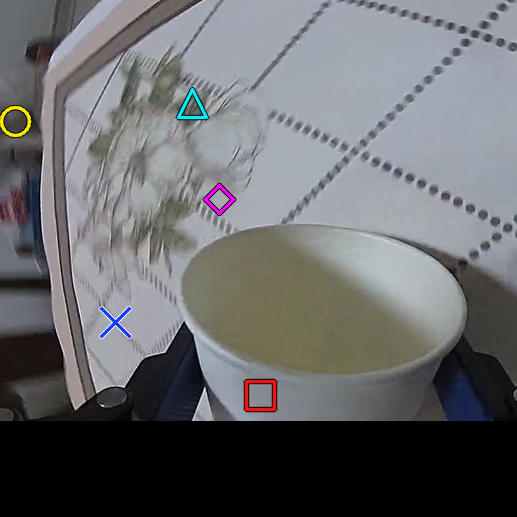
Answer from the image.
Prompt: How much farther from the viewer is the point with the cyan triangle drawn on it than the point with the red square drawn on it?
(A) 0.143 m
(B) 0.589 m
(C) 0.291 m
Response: A

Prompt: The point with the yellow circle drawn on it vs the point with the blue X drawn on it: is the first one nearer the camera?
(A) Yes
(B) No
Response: B

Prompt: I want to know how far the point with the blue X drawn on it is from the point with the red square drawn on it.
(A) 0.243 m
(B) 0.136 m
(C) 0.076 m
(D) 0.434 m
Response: A

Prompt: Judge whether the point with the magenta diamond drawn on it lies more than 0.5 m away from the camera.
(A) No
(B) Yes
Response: A

